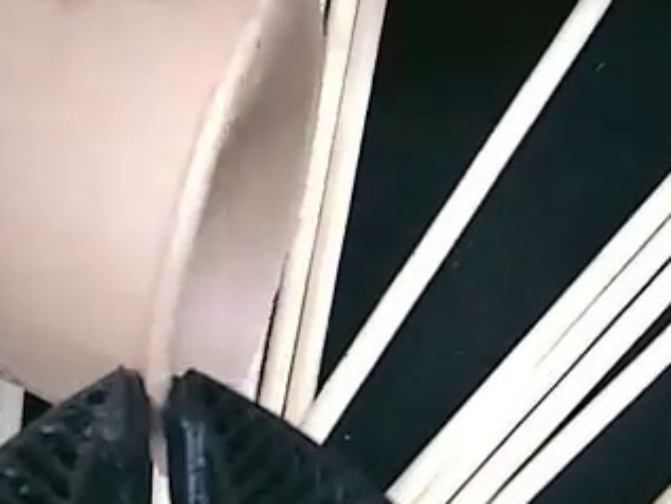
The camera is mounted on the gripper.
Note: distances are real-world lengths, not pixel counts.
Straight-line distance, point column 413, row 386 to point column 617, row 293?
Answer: Roughly 4.8 cm in a straight line.
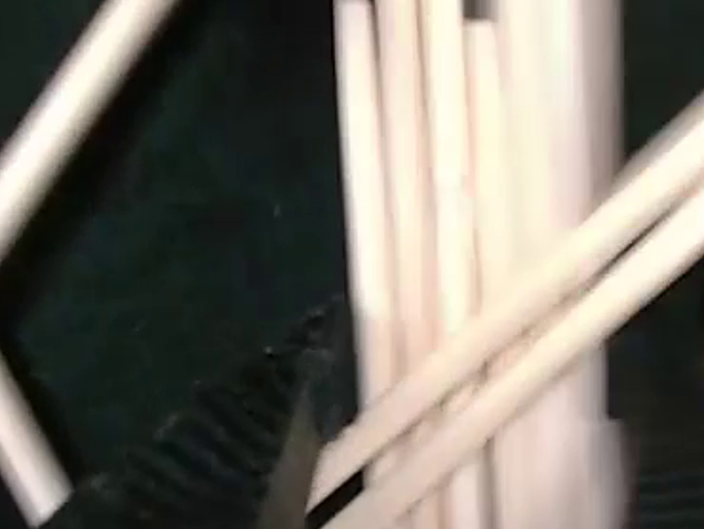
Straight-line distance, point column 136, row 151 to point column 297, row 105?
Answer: Roughly 2.4 cm in a straight line.
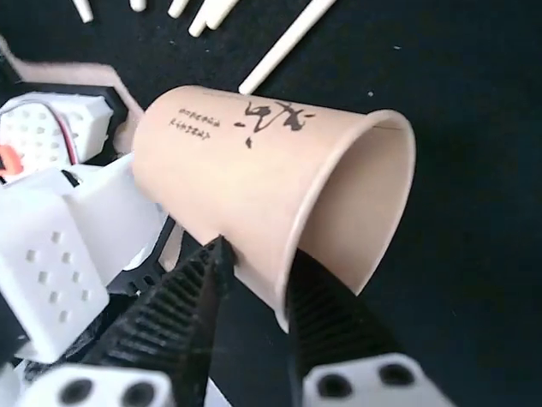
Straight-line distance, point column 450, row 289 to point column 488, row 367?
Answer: Roughly 5.9 cm in a straight line.
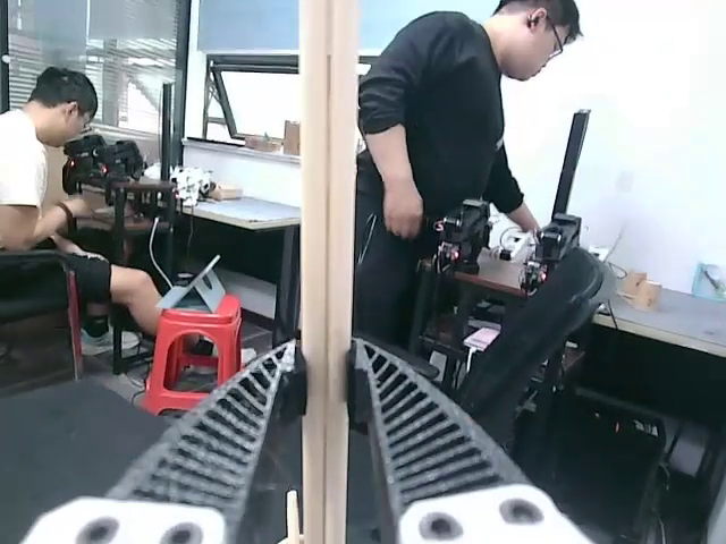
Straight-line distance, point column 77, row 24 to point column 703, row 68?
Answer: Roughly 253.4 cm in a straight line.
